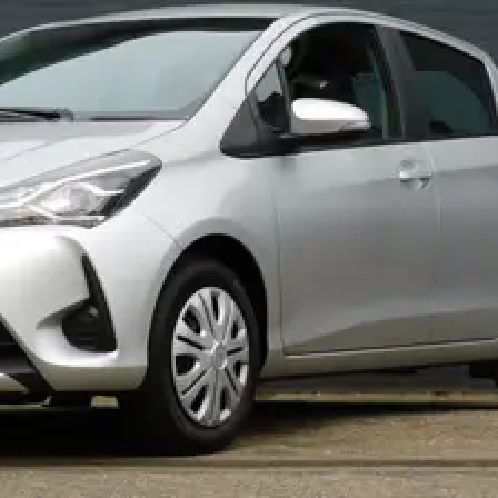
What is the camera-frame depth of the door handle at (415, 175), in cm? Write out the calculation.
Opposite edges: (397, 173), (433, 174)
Physical size across the view: about 12.3 cm
Apparent size = sqrt((433 - 397)^2 + (174 - 173)^2) = 36 px
Focal length: about 2470 px
Distance from the camera = focal length * physical size / apparent size = 2470 * 12.3 / 36 = 843.9 cm
